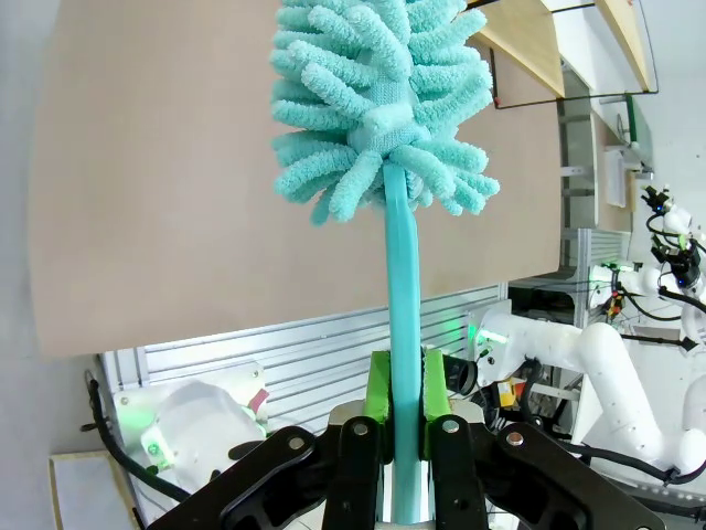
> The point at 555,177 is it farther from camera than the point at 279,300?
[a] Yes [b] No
a
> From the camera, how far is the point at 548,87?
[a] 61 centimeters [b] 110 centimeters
a
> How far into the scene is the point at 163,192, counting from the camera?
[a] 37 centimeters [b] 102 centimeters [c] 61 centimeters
a
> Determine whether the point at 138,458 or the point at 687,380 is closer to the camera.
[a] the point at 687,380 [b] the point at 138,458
b
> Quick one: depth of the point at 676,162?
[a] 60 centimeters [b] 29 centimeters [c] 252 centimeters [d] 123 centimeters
c
